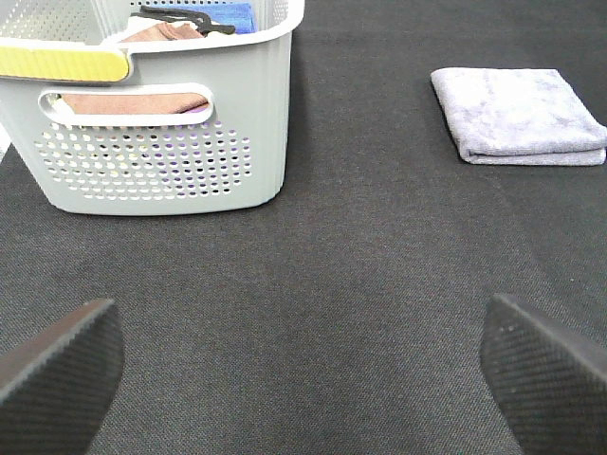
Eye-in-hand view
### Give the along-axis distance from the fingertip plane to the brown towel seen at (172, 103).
about 27.0 centimeters

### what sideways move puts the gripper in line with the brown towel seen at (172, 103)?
left 9.7 centimeters

